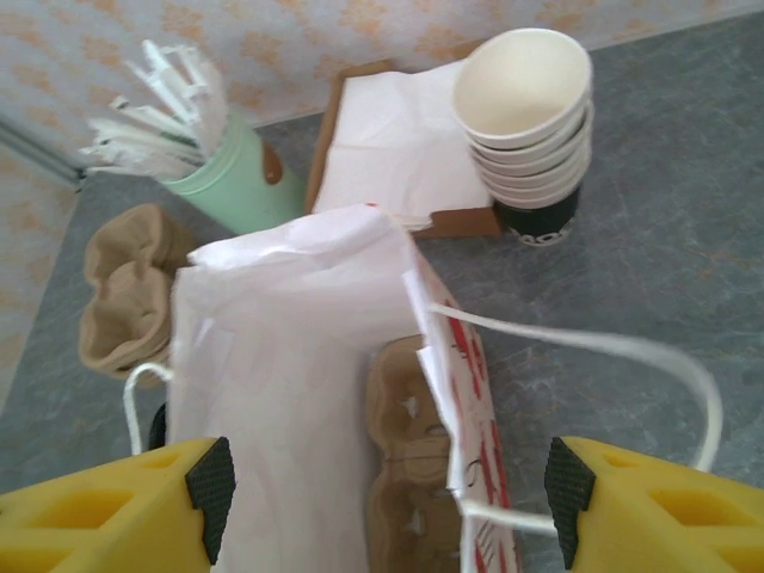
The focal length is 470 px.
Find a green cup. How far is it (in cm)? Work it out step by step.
Pixel: (242, 188)
Endpoints: (212, 217), (275, 155)
Span in pixels = sqrt((275 - 212)**2 + (217 - 155)**2) = 88 px
Real span ~ 9.7 cm
Depth = focal length * real span / span in pixels = 470 * 9.7 / 88 = 51.8 cm
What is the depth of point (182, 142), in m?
0.503
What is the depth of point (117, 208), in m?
0.745
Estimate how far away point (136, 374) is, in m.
0.468
